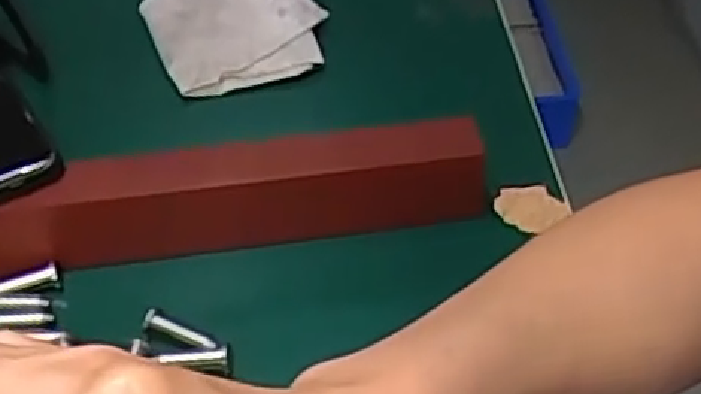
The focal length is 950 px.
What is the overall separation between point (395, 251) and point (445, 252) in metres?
0.021

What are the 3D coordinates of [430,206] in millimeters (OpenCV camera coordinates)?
(34, 4, 403)

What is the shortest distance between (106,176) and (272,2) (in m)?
0.171

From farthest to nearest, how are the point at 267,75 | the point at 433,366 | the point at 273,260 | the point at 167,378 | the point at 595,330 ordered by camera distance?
the point at 267,75 > the point at 273,260 > the point at 595,330 > the point at 433,366 > the point at 167,378

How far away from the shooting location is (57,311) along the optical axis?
0.394 metres

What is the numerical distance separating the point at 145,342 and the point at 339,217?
0.306 ft

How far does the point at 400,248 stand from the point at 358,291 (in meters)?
0.029

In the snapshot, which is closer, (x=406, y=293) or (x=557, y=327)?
(x=557, y=327)

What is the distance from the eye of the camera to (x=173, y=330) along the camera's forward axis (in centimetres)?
36.8

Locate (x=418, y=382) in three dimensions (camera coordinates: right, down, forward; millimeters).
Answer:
(19, 51, 261)

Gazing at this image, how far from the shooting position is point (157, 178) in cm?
38.1

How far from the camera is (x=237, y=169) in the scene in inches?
14.94

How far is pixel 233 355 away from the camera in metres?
0.364

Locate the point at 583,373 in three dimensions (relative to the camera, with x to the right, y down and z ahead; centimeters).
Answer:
(7.2, 5.5, 29.4)

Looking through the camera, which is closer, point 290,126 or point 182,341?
point 182,341

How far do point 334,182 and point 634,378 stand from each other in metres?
0.142

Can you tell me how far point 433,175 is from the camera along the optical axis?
0.392 m

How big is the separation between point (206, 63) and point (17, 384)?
0.301 meters

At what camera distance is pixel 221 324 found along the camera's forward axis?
1.225 feet

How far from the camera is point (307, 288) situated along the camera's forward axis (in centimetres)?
38.9

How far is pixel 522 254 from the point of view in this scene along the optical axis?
0.324 meters

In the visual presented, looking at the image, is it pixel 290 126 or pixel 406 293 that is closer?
pixel 406 293

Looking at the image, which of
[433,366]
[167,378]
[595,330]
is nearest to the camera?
[167,378]
